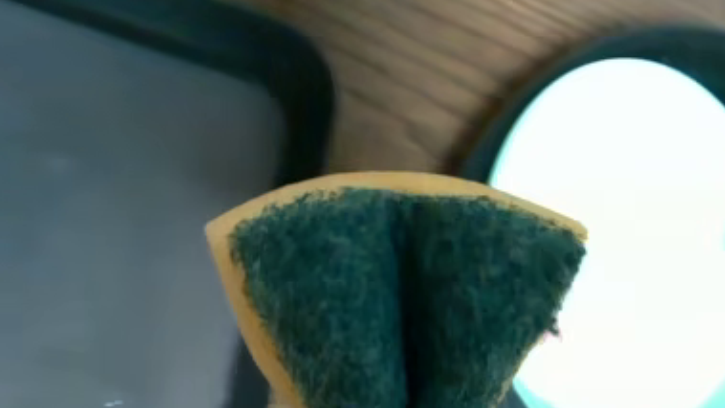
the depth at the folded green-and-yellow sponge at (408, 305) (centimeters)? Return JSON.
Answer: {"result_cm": 8.7}
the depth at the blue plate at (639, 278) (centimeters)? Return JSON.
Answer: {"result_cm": 29.4}
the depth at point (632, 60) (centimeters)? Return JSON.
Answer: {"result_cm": 29.6}
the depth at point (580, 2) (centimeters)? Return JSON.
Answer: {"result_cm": 31.6}
